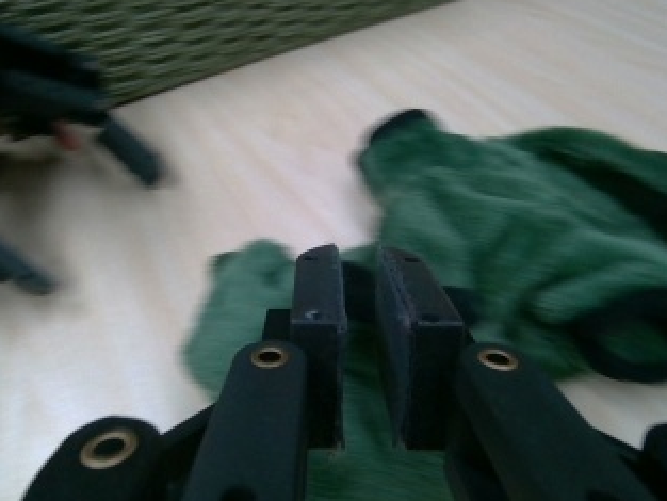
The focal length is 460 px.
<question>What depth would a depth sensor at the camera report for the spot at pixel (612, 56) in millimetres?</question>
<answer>342</answer>
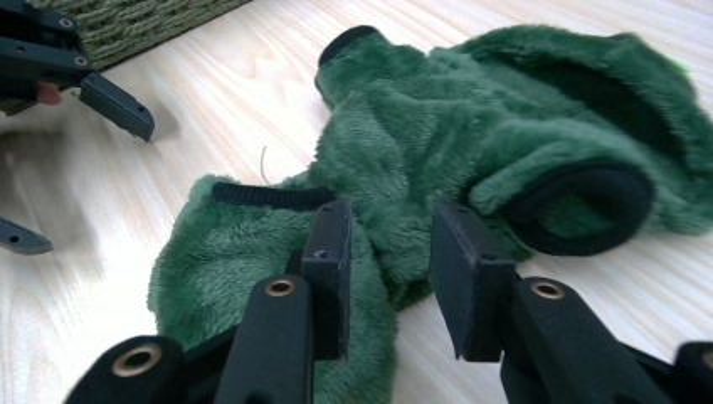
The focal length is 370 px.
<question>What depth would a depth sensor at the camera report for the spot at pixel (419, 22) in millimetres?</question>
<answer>264</answer>
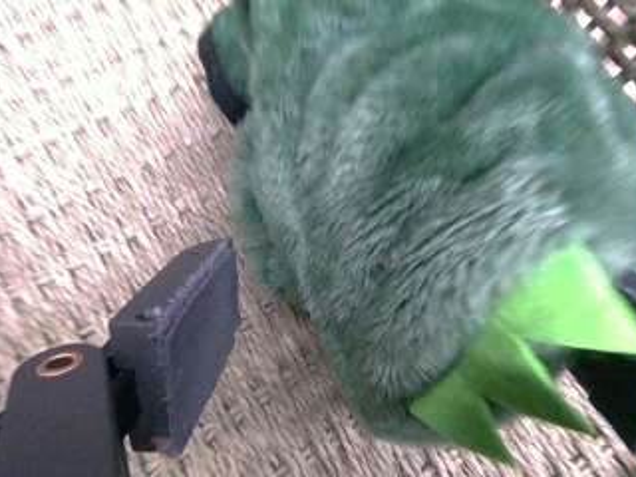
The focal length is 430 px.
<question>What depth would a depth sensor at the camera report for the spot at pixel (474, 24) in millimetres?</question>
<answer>94</answer>
